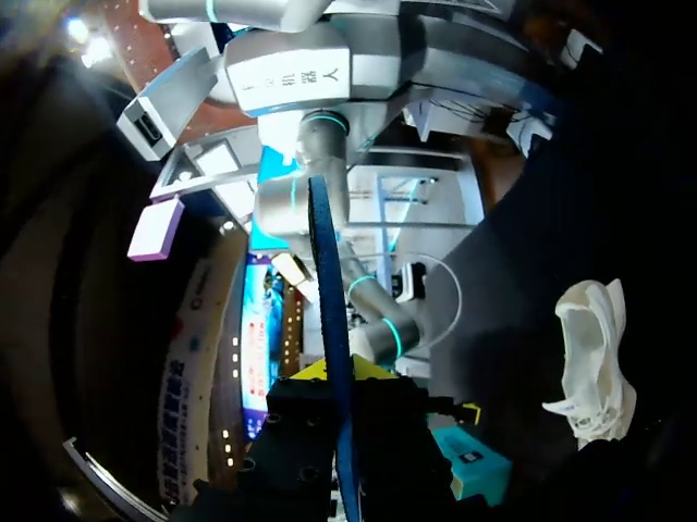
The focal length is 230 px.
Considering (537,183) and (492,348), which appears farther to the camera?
(492,348)

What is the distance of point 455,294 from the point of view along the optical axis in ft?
2.433

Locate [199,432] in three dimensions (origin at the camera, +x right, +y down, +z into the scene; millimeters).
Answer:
(-3552, 4018, 3610)

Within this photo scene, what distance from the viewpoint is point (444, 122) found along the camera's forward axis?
910mm

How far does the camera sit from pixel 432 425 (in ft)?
2.675

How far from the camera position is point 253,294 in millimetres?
6336

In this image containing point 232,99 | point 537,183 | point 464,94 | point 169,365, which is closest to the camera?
point 537,183

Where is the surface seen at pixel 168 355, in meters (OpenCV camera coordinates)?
(-4.481, 2.230, 4.179)

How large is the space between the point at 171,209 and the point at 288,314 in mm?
5043

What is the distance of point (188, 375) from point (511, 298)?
6197mm

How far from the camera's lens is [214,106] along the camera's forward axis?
1.816 m

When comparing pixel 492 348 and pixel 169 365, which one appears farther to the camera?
pixel 169 365

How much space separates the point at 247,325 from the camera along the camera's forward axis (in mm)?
6120

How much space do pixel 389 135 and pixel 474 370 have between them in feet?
6.220

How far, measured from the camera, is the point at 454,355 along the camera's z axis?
71.9cm

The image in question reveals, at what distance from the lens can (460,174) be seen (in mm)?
1847

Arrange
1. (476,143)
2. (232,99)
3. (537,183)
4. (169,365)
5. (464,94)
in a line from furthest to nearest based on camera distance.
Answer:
(169,365)
(232,99)
(476,143)
(464,94)
(537,183)

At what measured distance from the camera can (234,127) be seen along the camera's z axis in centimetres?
212.8

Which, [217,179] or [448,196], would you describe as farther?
[448,196]

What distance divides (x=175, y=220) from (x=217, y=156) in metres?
1.224

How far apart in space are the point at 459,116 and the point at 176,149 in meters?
3.188

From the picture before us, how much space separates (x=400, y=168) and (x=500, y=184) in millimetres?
922

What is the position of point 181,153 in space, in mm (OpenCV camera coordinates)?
(-2219, -1511, 2225)
